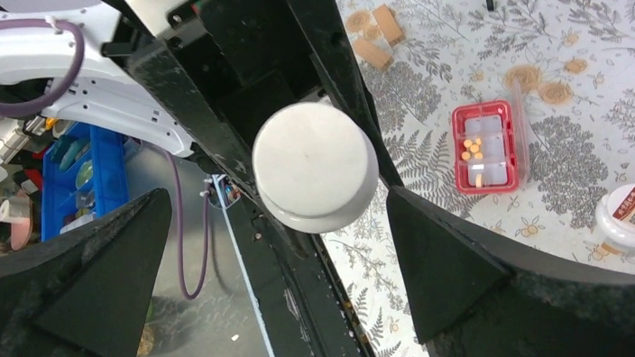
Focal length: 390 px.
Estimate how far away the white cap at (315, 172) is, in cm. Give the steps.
True span ≈ 4.8 cm
Opposite edges: (302, 103), (328, 232)
Apparent span = √((328 - 302)² + (232 - 103)²) = 132 px
Depth = focal length · true span / apparent span = 390 · 4.8 / 132 = 14.2 cm
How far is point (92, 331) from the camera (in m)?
0.087
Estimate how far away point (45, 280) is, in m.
0.070
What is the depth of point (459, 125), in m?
0.498
